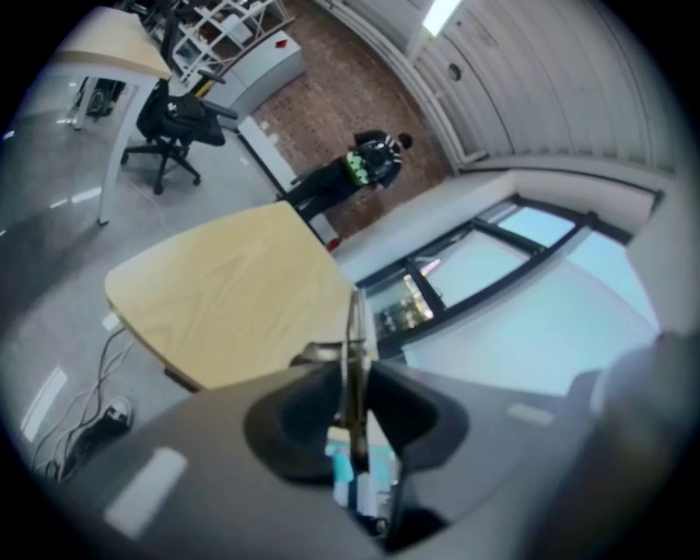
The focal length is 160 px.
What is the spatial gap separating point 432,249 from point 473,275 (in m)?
0.530

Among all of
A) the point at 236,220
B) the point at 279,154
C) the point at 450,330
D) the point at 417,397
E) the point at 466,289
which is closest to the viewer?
the point at 417,397

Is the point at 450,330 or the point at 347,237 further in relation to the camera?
the point at 347,237

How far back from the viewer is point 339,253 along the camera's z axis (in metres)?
2.259

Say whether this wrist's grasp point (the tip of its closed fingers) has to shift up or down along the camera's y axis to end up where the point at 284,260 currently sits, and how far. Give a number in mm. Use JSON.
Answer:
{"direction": "up", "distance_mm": 98}

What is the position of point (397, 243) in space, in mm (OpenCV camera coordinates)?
(473, -361, 1618)

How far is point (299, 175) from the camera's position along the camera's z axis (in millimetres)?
2184

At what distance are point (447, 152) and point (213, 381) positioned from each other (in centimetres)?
326.5

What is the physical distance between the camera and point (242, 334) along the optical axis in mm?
206

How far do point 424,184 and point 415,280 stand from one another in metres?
1.909

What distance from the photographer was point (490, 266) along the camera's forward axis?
3.562 ft

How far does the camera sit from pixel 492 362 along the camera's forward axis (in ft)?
2.028

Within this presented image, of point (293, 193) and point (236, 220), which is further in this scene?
point (293, 193)

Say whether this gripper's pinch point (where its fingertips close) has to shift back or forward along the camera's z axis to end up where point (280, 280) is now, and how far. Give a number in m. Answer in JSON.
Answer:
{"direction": "forward", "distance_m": 0.234}

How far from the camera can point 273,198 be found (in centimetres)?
211.3

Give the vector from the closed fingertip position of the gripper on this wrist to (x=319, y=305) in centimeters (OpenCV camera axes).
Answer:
(-9.1, 1.9, 32.2)

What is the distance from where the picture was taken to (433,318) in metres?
0.900

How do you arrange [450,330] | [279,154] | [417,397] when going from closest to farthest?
[417,397], [450,330], [279,154]

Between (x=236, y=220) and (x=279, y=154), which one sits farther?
(x=279, y=154)

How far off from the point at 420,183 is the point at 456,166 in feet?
2.187

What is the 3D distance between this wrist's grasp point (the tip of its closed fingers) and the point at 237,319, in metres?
0.202

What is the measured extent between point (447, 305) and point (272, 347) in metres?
1.221

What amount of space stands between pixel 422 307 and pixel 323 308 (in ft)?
3.667

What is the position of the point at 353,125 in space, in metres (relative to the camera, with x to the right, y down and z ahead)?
(0.042, -2.250, 1.890)

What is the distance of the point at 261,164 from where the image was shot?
6.910 feet

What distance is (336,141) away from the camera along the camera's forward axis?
201.7cm

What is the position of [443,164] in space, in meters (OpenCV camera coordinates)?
(1.486, -1.838, 2.129)
